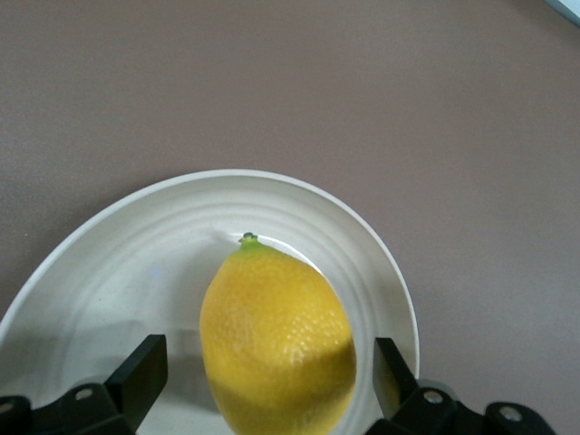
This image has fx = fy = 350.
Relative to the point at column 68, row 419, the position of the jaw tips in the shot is higher.
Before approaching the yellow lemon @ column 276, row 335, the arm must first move 0.5 cm right and 2.6 cm up.
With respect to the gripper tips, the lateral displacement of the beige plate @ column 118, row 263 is 6.4 cm left.
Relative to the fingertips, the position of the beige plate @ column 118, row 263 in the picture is higher.
